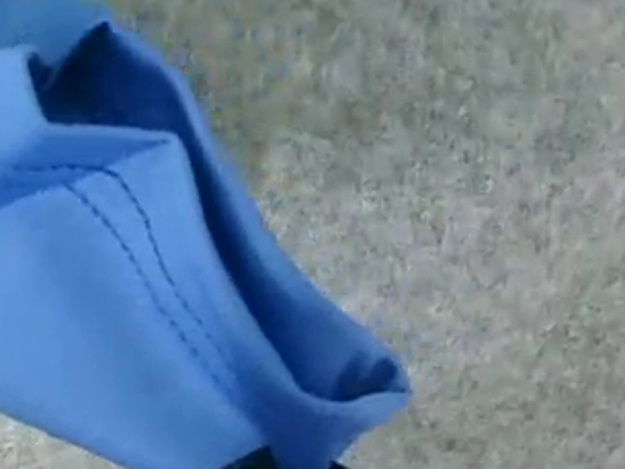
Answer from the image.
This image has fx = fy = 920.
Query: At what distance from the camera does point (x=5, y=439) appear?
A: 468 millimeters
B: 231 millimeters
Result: B
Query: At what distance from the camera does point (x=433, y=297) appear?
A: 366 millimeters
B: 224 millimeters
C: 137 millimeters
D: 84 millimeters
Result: B
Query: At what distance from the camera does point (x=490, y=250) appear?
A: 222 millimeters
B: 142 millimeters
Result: A
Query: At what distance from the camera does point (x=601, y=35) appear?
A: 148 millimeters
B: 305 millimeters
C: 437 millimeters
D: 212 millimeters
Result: D
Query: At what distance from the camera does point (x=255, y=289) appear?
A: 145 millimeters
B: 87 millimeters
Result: A
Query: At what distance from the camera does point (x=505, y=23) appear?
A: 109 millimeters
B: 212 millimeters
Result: B
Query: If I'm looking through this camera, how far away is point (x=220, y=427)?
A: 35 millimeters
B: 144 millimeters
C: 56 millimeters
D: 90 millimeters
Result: B
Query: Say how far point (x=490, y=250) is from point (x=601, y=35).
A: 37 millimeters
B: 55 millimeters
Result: B
